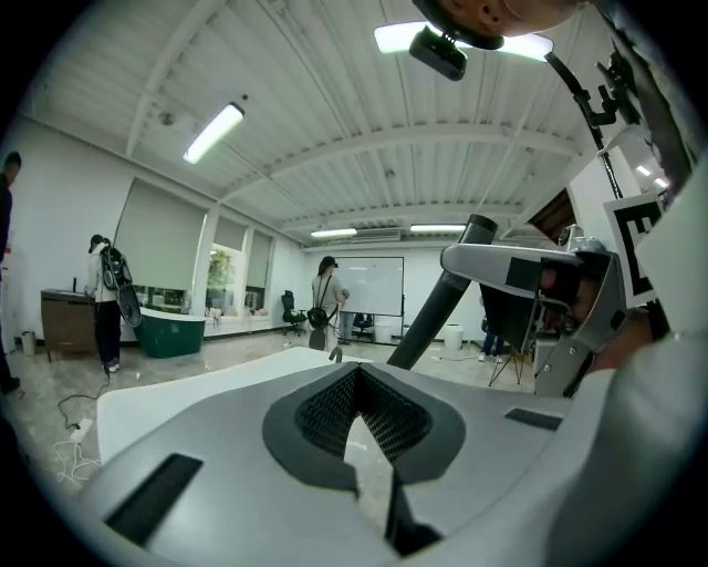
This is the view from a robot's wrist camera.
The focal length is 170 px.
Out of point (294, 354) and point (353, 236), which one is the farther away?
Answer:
point (353, 236)
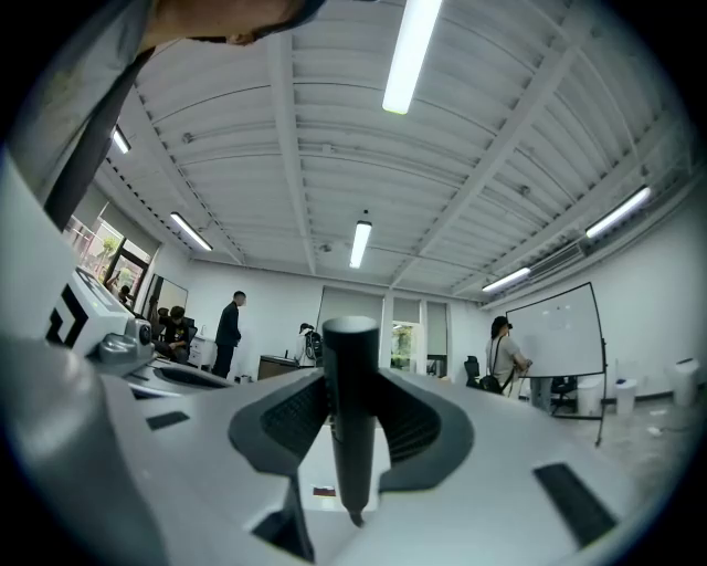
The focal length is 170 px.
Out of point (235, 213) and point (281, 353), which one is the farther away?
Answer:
point (281, 353)
